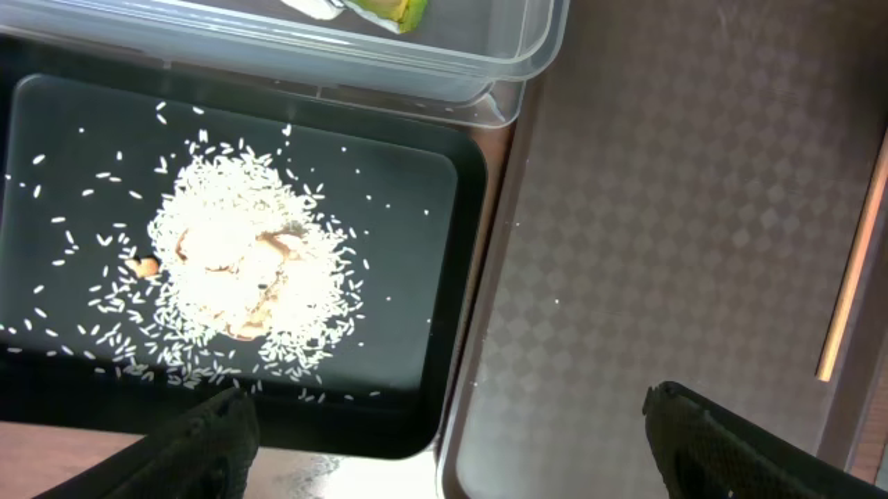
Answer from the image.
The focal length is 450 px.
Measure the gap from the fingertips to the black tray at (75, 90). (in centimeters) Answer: 28.1
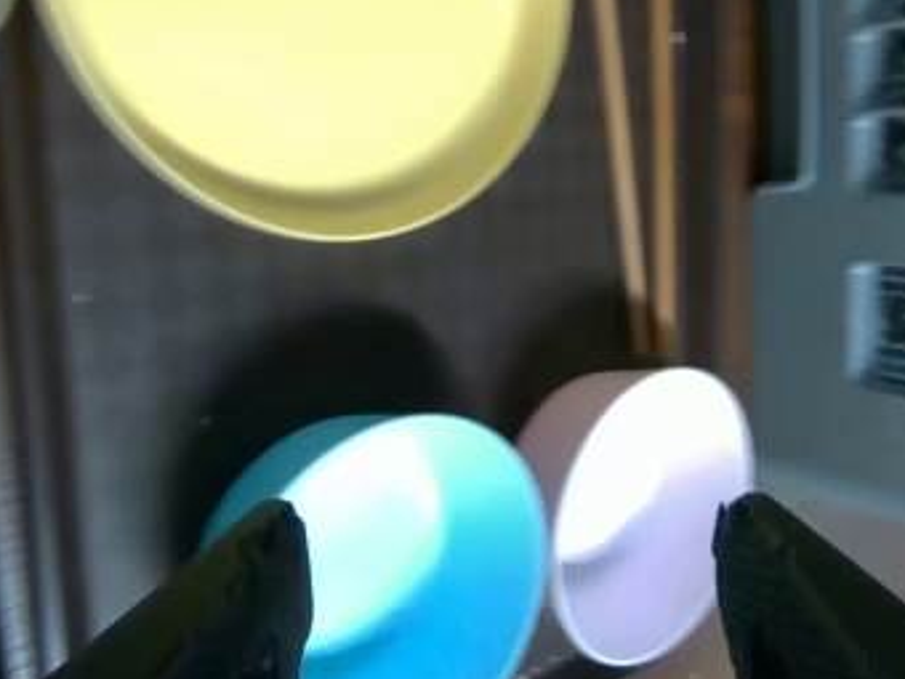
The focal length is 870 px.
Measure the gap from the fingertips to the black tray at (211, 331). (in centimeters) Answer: 19.6
